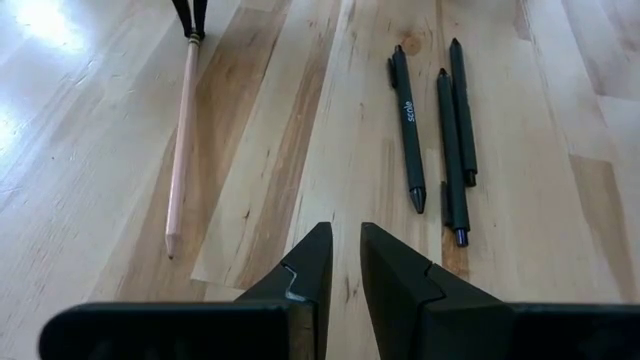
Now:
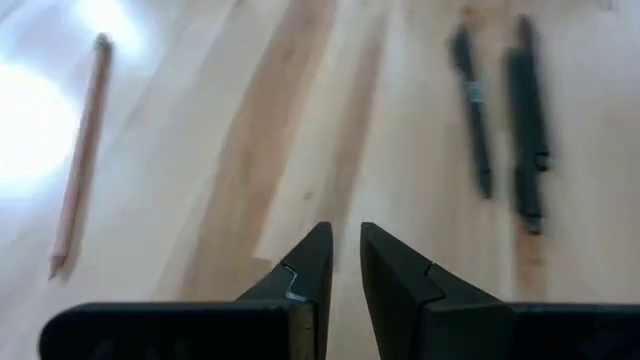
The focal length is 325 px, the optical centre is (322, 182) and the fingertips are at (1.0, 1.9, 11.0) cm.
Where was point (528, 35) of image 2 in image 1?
[459, 59]
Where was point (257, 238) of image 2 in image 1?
[195, 258]
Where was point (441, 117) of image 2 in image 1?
[378, 135]
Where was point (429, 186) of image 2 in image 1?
[366, 202]
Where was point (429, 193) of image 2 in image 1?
[366, 209]
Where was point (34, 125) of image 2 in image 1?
out of view
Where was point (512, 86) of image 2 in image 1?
[443, 107]
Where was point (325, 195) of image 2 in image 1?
[264, 213]
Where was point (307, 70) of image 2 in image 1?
[249, 88]
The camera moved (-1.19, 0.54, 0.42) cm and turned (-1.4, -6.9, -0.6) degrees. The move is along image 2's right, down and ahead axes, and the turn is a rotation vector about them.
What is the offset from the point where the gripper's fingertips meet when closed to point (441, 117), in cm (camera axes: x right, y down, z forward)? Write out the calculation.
Same point in image 1: (378, 135)
Lens distortion: small
Corrected for the turn = (378, 135) rotated by (1.4, 6.9, 0.6) degrees = (420, 126)
Parallax in x = 420 - 441 = -21 px
Pixels from centre = 420 - 322 = 98 px
Depth = (focal length × move right - pixels from centre × move ahead) / parallax = (325 × (-1.19) - 98 × 0.42) / (-21) = (-386.75 - 41.16) / (-21) = -427.91 / (-21) = 20.4 cm
Right of the camera = (x - centre x) × depth / focal length = (441 - 322) × 20.4 / 325 = 7.5 cm
Down from the camera = (y - centre y) × depth / focal length = (117 - 182) × 20.4 / 325 = -4.1 cm
Offset = (right, down, depth) - fingertips = (7.5, -4.1, 20.4) - (1.0, 1.9, 11.0) = (6.5, -6.0, 9.4) cm
Between the fingers? no
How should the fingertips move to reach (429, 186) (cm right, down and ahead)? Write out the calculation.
Same point in image 1: (366, 202)
Lens distortion: small
Corrected for the turn = (366, 202) rotated by (1.4, 6.9, 0.6) degrees = (406, 195)
Parallax in x = 406 - 429 = -23 px
Pixels from centre = 406 - 322 = 84 px
Depth = (focal length × move right - pixels from centre × move ahead) / parallax = (325 × (-1.19) - 84 × 0.42) / (-23) = (-386.75 - 35.28) / (-23) = -422.03 / (-23) = 18.3 cm
Right of the camera = (x - centre x) × depth / focal length = (429 - 322) × 18.3 / 325 = 6.0 cm
Down from the camera = (y - centre y) × depth / focal length = (186 - 182) × 18.3 / 325 = 0.2 cm
Offset = (right, down, depth) - fingertips = (6.0, 0.2, 18.3) - (1.0, 1.9, 11.0) = (5.0, -1.7, 7.3) cm
Between the fingers? no
